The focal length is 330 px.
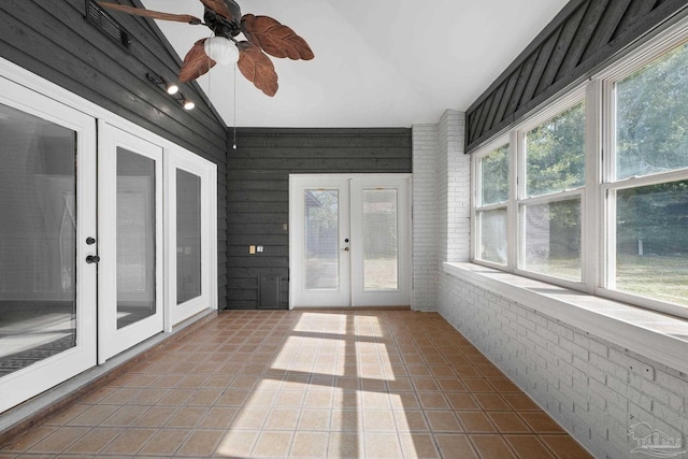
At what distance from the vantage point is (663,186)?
1.68 meters

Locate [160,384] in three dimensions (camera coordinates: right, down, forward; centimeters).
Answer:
(-145, 123, 259)

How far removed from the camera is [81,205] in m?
2.39

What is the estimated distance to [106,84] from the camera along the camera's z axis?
262 cm

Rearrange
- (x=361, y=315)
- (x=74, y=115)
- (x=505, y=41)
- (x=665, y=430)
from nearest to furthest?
1. (x=665, y=430)
2. (x=74, y=115)
3. (x=505, y=41)
4. (x=361, y=315)

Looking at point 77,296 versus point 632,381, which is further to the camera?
point 77,296

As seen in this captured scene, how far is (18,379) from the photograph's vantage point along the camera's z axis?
1958 millimetres

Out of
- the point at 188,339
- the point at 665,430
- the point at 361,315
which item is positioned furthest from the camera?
the point at 361,315

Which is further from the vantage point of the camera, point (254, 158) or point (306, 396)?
point (254, 158)

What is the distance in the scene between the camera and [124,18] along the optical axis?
2.79 meters

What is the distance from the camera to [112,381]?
102 inches

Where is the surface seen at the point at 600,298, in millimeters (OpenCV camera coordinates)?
(1585, 425, 2014)

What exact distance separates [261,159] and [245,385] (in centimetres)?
334

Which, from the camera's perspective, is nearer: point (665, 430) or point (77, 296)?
point (665, 430)

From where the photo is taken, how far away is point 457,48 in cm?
304

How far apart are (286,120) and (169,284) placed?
2.70 m

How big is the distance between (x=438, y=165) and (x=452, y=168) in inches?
18.4

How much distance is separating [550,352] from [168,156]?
3.83 m

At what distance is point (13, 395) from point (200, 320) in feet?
7.07

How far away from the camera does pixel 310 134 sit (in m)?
4.95

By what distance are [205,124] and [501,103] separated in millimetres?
3566

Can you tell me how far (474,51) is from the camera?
120 inches

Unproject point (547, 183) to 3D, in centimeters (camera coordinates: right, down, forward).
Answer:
(169, -38, 270)
